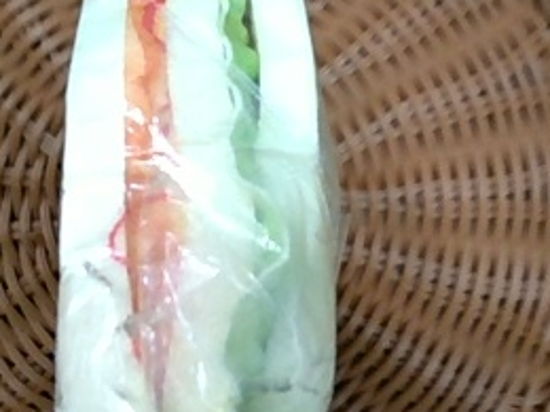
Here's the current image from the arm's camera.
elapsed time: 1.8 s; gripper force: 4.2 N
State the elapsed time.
The elapsed time is 1.8 s.
Report the depth value at the sandwich at 199,301.
11.3 centimetres
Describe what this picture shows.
A plastic-wrapped sandwich on white bread, with orange-red and green fillings, rests on a brown woven wicker surface.
